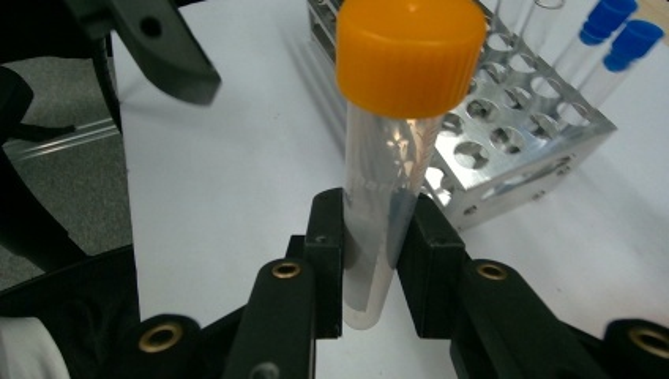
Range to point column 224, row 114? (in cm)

Point column 224, row 114 sits about 30.4 centimeters away.

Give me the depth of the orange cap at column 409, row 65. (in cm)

That's 4.4 centimeters.

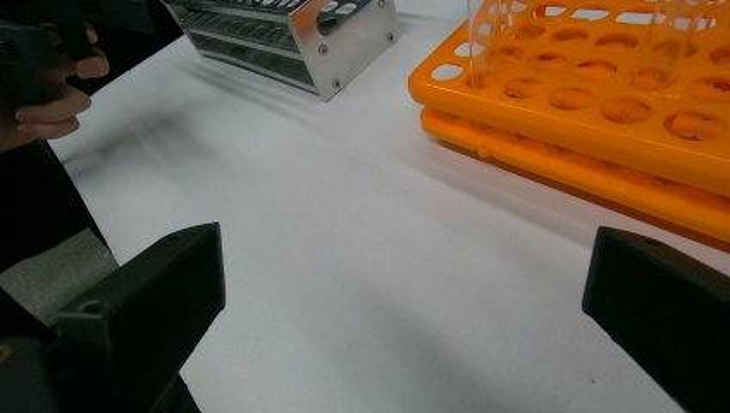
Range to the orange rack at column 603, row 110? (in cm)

The orange rack at column 603, row 110 sits about 15.7 centimeters away.

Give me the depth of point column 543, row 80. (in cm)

That's 17.8 centimeters.

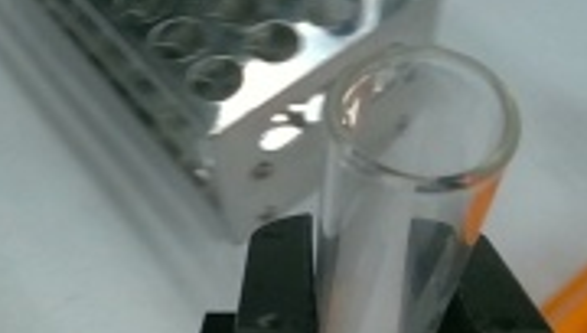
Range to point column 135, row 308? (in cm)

Point column 135, row 308 sits about 27.0 centimeters away.

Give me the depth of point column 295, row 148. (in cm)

That's 26.1 centimeters.

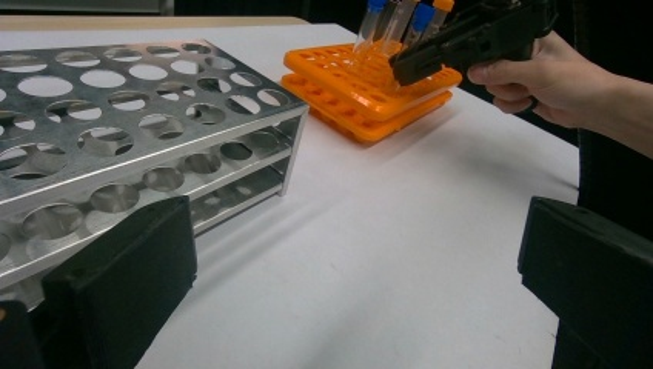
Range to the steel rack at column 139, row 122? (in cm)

The steel rack at column 139, row 122 sits about 14.4 centimeters away.

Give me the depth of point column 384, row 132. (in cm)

That's 32.5 centimeters.

